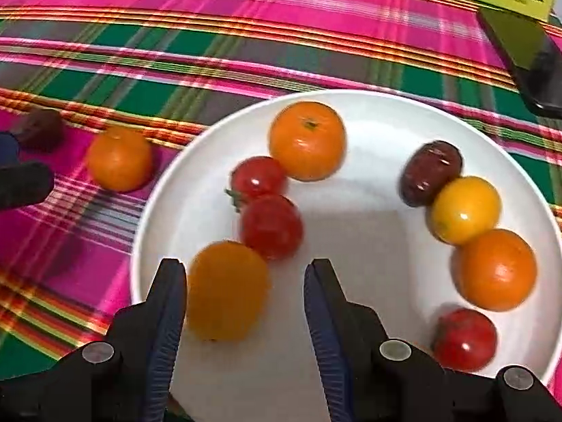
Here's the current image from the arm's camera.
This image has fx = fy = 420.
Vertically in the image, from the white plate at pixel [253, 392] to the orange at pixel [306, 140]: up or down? Up.
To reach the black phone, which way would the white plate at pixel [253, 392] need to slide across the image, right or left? Right.
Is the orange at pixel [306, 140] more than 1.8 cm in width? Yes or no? Yes.
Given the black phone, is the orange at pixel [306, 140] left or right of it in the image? Left.
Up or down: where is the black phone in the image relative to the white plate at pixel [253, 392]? Up.
